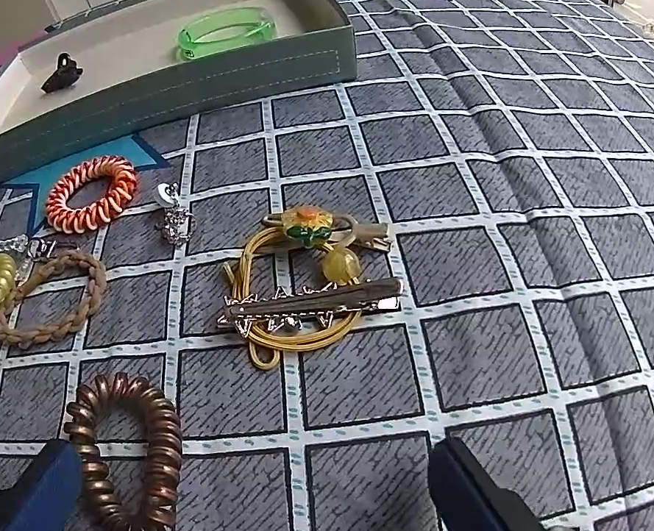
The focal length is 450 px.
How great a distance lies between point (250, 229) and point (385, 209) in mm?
57

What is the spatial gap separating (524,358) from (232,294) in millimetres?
106

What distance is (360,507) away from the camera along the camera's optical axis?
11.6 centimetres

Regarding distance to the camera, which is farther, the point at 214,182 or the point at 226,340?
the point at 214,182

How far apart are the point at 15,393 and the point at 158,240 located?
9.1cm

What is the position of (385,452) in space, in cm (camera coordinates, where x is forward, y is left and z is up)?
(12.6, -1.9, -5.5)

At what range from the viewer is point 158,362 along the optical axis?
0.497 ft

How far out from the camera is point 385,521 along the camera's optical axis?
0.372 ft

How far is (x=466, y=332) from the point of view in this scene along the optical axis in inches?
5.84

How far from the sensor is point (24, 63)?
1.159ft

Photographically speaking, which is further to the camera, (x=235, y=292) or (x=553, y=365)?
(x=235, y=292)

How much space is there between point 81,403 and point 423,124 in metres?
0.20

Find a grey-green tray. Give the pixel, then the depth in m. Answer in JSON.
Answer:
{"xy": [147, 93], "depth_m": 0.229}

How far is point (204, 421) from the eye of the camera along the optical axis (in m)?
0.14

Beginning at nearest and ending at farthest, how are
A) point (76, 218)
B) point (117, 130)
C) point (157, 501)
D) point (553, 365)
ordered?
point (157, 501), point (553, 365), point (76, 218), point (117, 130)

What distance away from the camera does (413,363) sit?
0.14 m

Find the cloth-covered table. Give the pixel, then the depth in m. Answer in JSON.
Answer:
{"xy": [522, 259], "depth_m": 0.165}

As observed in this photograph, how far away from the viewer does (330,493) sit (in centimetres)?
11.9

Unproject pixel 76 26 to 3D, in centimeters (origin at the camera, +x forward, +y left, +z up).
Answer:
(35.0, 22.9, 24.5)

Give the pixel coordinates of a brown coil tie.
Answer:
(129, 461)
